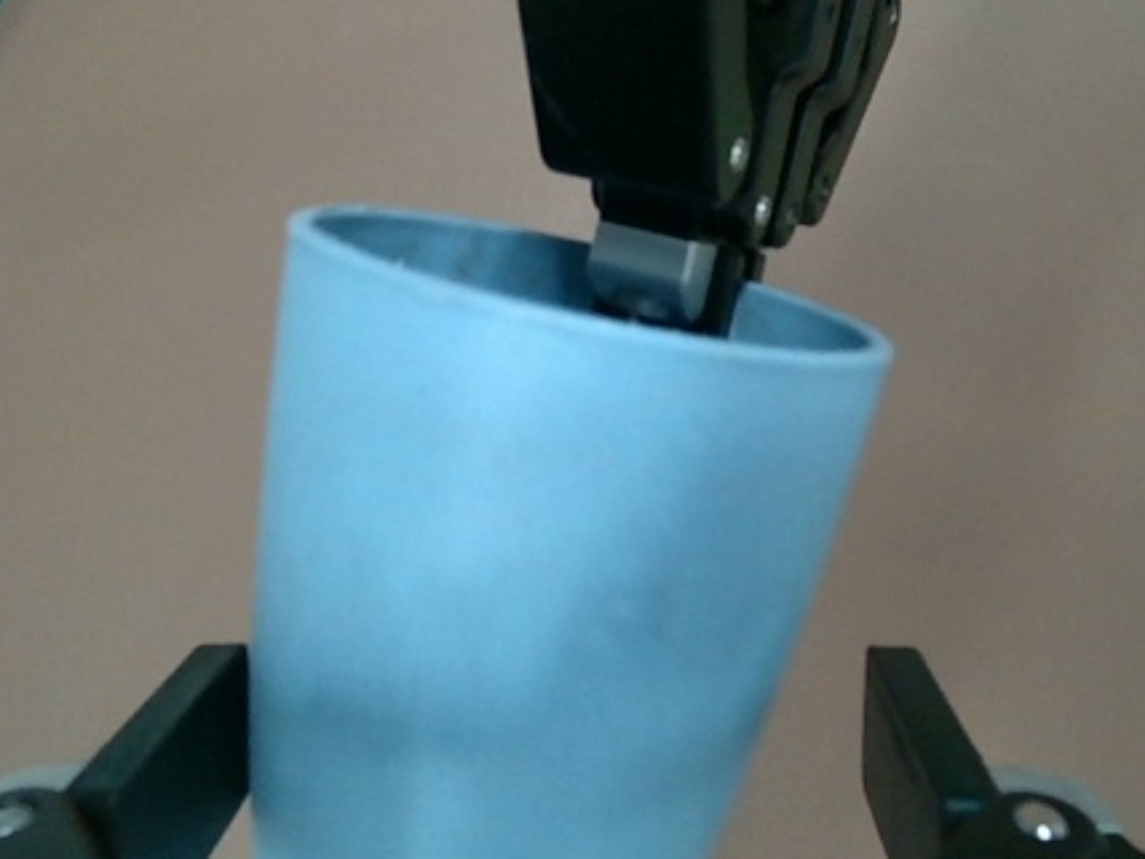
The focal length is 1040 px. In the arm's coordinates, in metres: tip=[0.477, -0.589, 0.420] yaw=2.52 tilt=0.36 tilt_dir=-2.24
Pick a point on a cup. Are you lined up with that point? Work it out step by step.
Cup: pixel (547, 533)
Where the gripper would land: (558, 708)
Offset right in the image ≈ 0.001 m
Offset up in the image ≈ 0.024 m
Image right, in the arm's axes = (cos(yaw), sin(yaw)) = (cos(2.52), sin(2.52)) = (-0.813, 0.582)
Image up, in the arm's axes = (-sin(yaw), cos(yaw)) = (-0.582, -0.813)
Move = offset right × image right + offset up × image up = 0.001 × (-0.813, 0.582) + 0.024 × (-0.582, -0.813) = (-0.015, -0.019) m
Goal = tip + move = (0.477, -0.589) + (-0.015, -0.019) = (0.462, -0.608) m
Length of the move = √((-0.015)² + (-0.019)²) = 0.024 m
Lined up (within 0.02 m)? 0.024 ≥ 0.02, so no
